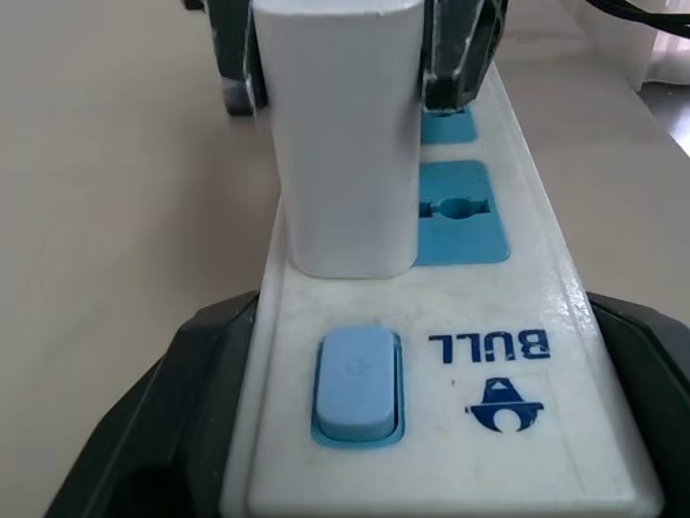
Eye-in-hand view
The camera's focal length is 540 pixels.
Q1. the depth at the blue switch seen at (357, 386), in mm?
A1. 73 millimeters

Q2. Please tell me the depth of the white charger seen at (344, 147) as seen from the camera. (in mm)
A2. 73 millimeters

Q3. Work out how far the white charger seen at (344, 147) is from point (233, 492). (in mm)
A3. 47 millimeters

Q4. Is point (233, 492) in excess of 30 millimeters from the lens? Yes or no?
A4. yes

